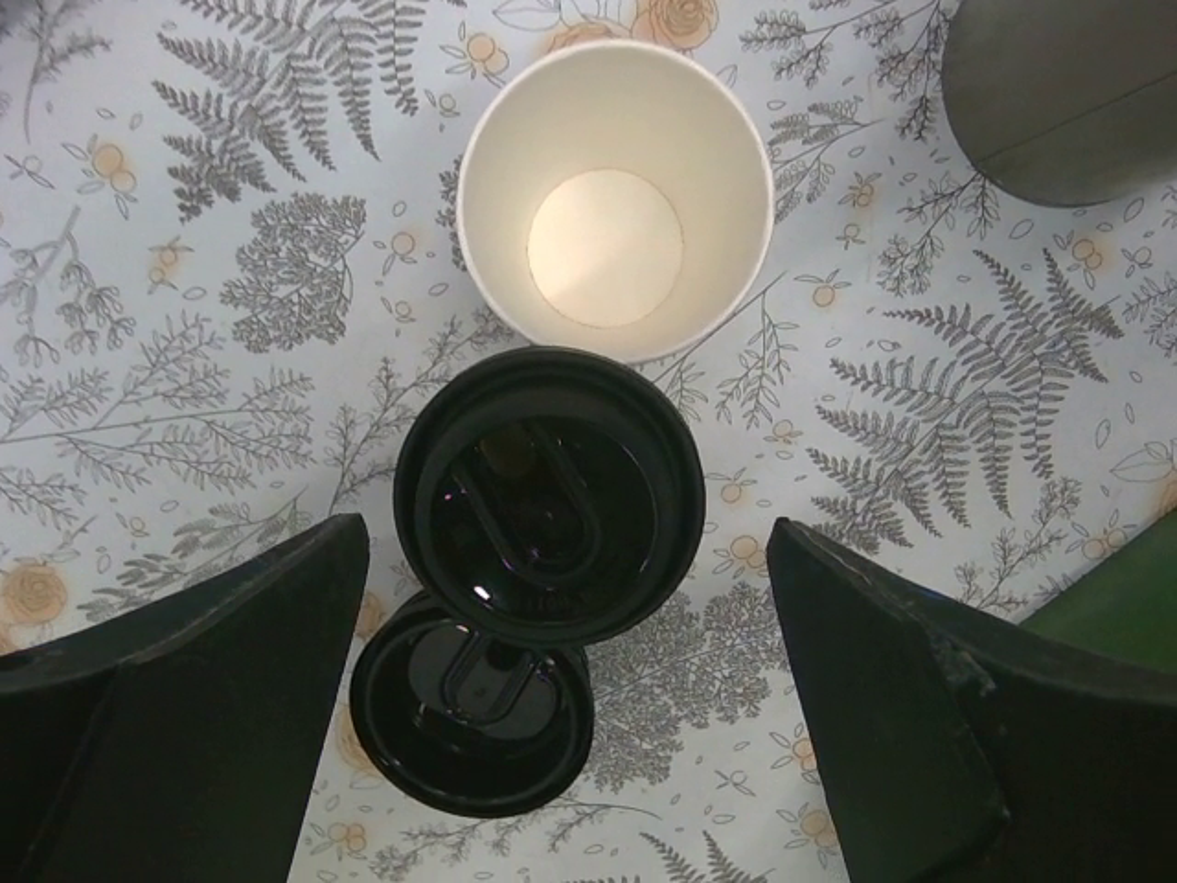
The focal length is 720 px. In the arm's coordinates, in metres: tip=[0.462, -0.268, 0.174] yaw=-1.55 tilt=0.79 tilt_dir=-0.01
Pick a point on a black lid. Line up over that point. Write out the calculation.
Black lid: at (548, 486)
Spot straight below the gripper: (565, 501)
Offset right in the image: about -0.004 m
Offset up in the image: about 0.003 m
Image right, in the arm's axes = (cos(yaw), sin(yaw)) = (cos(-1.55), sin(-1.55)) = (0.021, -1.000)
Image up, in the arm's axes = (-sin(yaw), cos(yaw)) = (1.000, 0.021)
Move = offset right * image right + offset up * image up = -0.004 * (0.021, -1.000) + 0.003 * (1.000, 0.021) = (0.003, 0.004) m
New position = tip + move = (0.462, -0.268) + (0.003, 0.004) = (0.465, -0.264) m
Distance to move = sqrt(0.003^2 + 0.004^2) = 0.005 m
Lined up before moving (within 0.02 m)? 0.005 < 0.02, so yes
